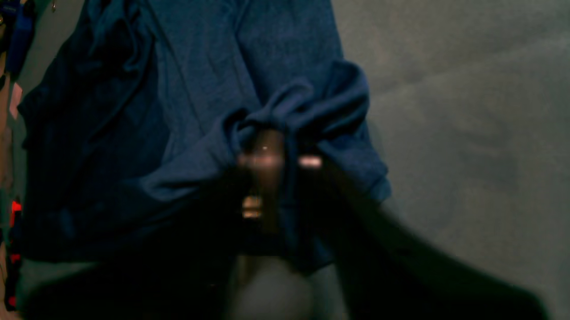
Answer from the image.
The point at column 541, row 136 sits 113 mm from the camera.
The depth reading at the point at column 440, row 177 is 129 mm.
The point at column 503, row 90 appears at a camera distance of 120 mm.
